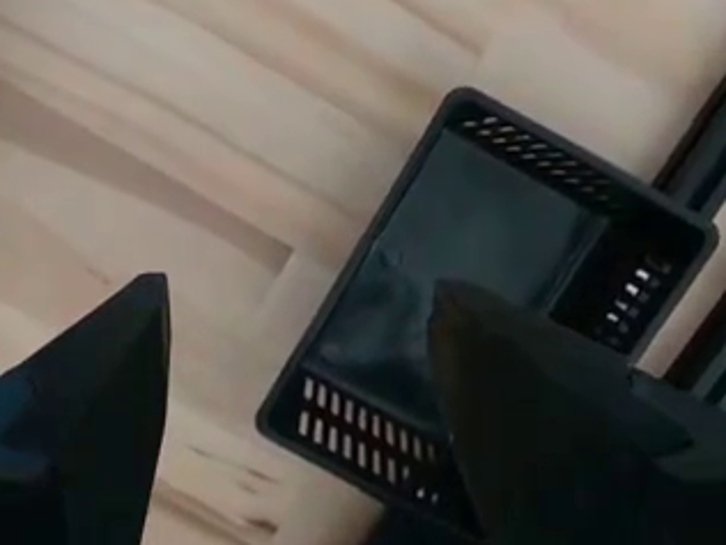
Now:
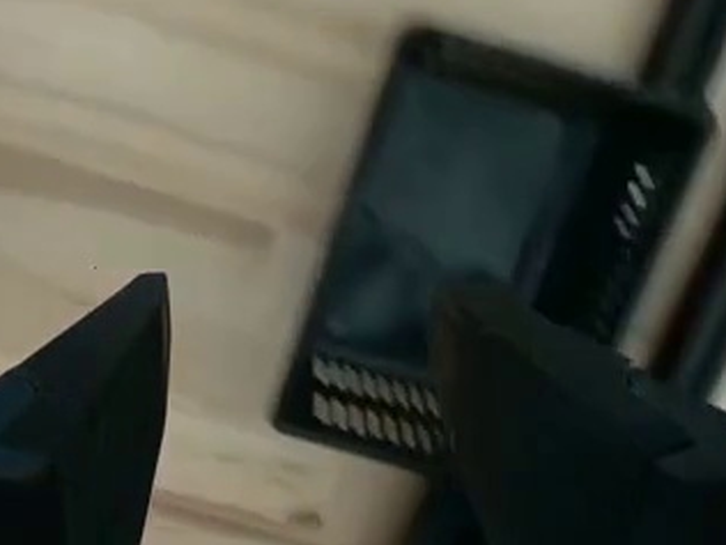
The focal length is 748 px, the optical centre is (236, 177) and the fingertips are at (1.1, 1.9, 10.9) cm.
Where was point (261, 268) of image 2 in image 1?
[271, 282]
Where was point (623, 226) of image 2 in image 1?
[617, 315]
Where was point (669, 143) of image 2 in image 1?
[671, 250]
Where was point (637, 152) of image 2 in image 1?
[641, 252]
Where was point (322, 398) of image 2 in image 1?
[309, 416]
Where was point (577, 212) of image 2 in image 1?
[576, 293]
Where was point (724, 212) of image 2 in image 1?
[709, 321]
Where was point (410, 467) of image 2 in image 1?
[374, 492]
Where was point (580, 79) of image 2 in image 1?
[603, 172]
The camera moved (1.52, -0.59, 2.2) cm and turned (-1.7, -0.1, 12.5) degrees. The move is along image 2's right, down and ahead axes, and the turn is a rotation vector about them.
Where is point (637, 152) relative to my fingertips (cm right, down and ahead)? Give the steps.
Same point in image 1: (641, 252)
Lens distortion: small, but the parallax is too slight for a reliable depth
Estimated depth ≈ 27.5 cm
Right of the camera ≈ 14.9 cm
Down from the camera ≈ -0.9 cm
Offset = (right, down, depth) − fingertips = (14.9, -0.9, 27.5) − (1.1, 1.9, 10.9) = (13.8, -2.8, 16.6) cm
Between the fingers? no
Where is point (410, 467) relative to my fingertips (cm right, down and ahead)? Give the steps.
Same point in image 1: (374, 492)
Lens distortion: small
Without the rotation = (374, 492) rotated by (1.7, 0.1, -12.5) degrees = (436, 430)
Parallax in y = 430 − 467 = -37 px
Pixels from centre = 430 − 177 = 253 px
Depth = (focal length × move down − pixels from centre × move ahead) ÷ parallax = (748 × (-0.59) − 253 × 2.2) ÷ (-37) = (-441.32 − 556.6) ÷ (-37) = -997.92 ÷ (-37) = 27.0 cm
Right of the camera = (x − centre x) × depth ÷ focal length = (410 − 236) × 27.0 ÷ 748 = 6.3 cm
Down from the camera = (y − centre y) × depth ÷ focal length = (467 − 177) × 27.0 ÷ 748 = 10.5 cm
Offset = (right, down, depth) − fingertips = (6.3, 10.5, 27.0) − (1.1, 1.9, 10.9) = (5.2, 8.6, 16.1) cm
Between the fingers? no
